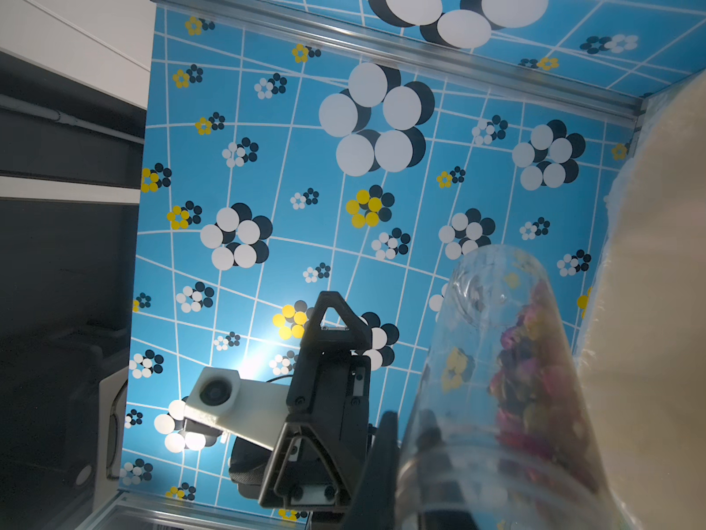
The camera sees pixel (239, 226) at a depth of 68cm.
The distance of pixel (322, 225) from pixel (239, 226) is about 18cm.
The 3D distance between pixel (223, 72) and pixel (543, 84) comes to 63cm.
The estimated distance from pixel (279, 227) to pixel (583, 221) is 64cm.
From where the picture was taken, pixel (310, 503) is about 20cm away.
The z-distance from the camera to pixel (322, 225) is 64cm.
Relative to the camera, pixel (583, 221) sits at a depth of 55cm.
